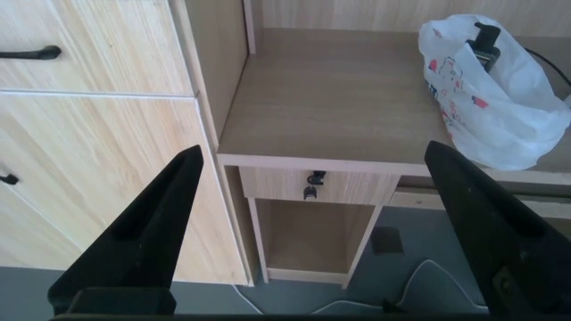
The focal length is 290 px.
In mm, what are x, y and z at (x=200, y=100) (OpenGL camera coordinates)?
(-120, 94, -409)

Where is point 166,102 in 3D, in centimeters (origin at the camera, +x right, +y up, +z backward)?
(-16.6, 8.9, -40.3)

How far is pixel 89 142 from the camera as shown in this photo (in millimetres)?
468

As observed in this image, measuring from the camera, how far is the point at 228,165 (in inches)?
19.43

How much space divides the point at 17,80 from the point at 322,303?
3.166 feet

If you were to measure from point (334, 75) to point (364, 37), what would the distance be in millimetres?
187

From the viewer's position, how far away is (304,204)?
107.6 centimetres

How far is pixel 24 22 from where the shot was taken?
329mm

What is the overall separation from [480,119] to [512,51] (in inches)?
8.88

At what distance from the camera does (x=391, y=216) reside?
1171mm

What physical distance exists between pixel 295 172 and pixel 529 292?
44.0 cm

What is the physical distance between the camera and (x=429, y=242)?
1.112 meters

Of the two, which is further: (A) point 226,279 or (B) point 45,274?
(B) point 45,274

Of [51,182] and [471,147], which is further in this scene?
[51,182]

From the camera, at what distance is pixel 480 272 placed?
3.65 inches

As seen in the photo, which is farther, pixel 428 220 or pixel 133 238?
pixel 428 220

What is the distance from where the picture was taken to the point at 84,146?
18.75 inches

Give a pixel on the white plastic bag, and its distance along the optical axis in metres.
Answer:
(500, 98), 0.418 metres
